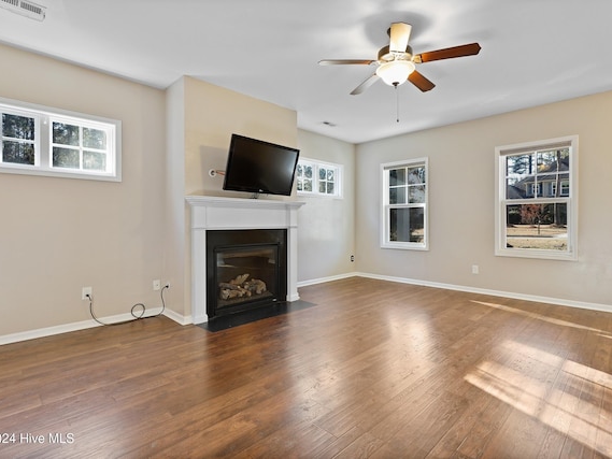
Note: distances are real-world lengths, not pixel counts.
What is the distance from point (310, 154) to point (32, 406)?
4611 millimetres

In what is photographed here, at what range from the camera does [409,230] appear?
568 centimetres

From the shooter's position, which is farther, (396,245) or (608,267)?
(396,245)

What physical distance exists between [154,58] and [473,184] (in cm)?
443

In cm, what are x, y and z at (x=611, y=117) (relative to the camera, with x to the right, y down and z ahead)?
(360, -132, 364)

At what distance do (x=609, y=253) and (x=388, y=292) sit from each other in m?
2.71

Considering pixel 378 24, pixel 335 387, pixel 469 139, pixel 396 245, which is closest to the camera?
pixel 335 387

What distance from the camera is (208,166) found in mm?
3709

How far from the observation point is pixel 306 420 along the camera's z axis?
1752 millimetres

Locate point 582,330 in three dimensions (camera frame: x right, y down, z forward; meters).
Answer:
(2.73, 1.00, 3.06)

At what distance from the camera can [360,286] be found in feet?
17.6

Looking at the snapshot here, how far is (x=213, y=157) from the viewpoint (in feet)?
12.3

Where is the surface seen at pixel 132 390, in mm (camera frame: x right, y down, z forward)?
(-1106, 1034, 2122)

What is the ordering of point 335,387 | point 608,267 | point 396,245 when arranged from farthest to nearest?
1. point 396,245
2. point 608,267
3. point 335,387

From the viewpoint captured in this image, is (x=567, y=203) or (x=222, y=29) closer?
(x=222, y=29)

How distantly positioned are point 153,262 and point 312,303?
2.00 metres

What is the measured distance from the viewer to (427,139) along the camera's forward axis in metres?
5.32

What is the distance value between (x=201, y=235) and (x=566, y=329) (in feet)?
12.7

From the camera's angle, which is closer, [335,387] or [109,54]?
[335,387]

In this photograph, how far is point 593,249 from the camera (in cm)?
379

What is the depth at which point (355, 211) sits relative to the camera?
21.1ft

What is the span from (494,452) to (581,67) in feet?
12.0

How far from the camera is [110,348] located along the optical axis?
2.84 metres
